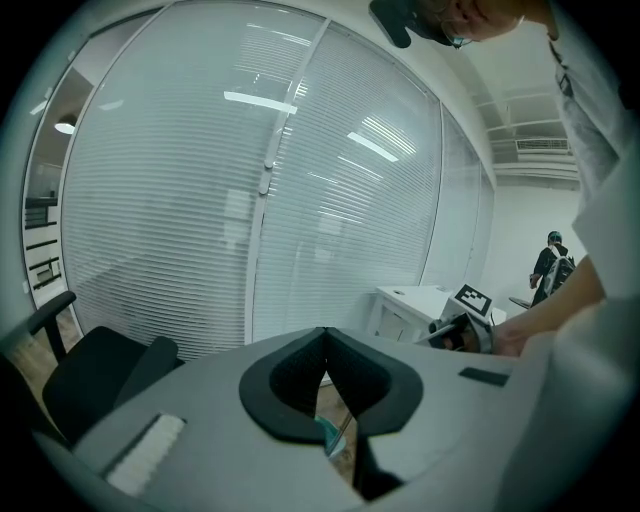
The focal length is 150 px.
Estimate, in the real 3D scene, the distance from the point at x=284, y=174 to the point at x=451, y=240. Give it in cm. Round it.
Approx. 139 cm
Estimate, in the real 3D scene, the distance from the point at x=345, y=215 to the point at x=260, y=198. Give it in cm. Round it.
Approx. 35 cm
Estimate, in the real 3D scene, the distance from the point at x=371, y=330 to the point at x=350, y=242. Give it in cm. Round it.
Approx. 51 cm
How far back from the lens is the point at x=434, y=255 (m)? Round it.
Approx. 0.98 m
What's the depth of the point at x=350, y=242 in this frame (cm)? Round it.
Approx. 67 cm
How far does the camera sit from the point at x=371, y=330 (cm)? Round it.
Approx. 78 cm
